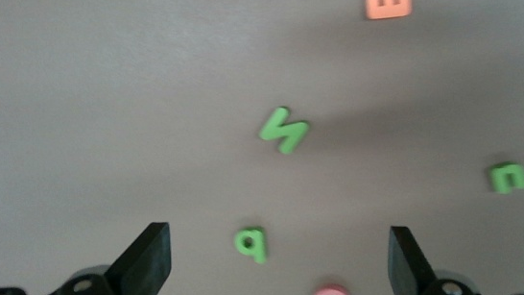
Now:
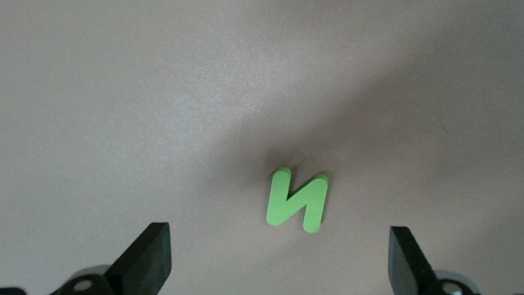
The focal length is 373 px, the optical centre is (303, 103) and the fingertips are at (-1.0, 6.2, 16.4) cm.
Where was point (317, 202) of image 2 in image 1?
[296, 136]
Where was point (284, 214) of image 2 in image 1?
[272, 135]
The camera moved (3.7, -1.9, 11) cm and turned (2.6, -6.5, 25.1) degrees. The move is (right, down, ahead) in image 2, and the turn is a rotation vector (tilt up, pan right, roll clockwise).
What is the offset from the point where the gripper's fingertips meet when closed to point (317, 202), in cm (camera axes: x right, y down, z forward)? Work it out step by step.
Same point in image 1: (296, 136)
Lens distortion: small
With the camera's turn undone = (296, 136) rotated by (-2.6, 6.5, -25.1) degrees = (356, 144)
Shift in y = 144 − 202 = -58 px
Pixels from centre = 144 − 103 = 41 px
Depth = (focal length × move down − pixels from centre × move ahead) / shift = (373 × (-1.9) − 41 × 11) / (-58) = (-708.7 − 451) / (-58) = -1159.7 / (-58) = 20.0 cm
Right of the camera = (x − centre x) × depth / focal length = (317 − 303) × 20.0 / 373 = 0.8 cm
Down from the camera = (y − centre y) × depth / focal length = (202 − 103) × 20.0 / 373 = 5.3 cm
From the fingertips = (right, down, depth) − fingertips = (0.8, 5.3, 20.0) − (-1.0, 6.2, 16.4) = (1.8, -0.9, 3.6) cm
Between the fingers? no
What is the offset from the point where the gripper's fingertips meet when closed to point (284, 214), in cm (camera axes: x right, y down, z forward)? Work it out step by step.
Same point in image 1: (272, 135)
Lens distortion: small
With the camera's turn undone = (272, 135) rotated by (-2.6, 6.5, -25.1) degrees = (333, 153)
Shift in y = 153 − 214 = -61 px
Pixels from centre = 153 − 103 = 50 px
Depth = (focal length × move down − pixels from centre × move ahead) / shift = (373 × (-1.9) − 50 × 11) / (-61) = (-708.7 − 550) / (-61) = -1258.7 / (-61) = 20.6 cm
Right of the camera = (x − centre x) × depth / focal length = (284 − 303) × 20.6 / 373 = -1.0 cm
Down from the camera = (y − centre y) × depth / focal length = (214 − 103) × 20.6 / 373 = 6.1 cm
From the fingertips = (right, down, depth) − fingertips = (-1.0, 6.1, 20.6) − (-1.0, 6.2, 16.4) = (0.0, -0.1, 4.2) cm
Between the fingers? no
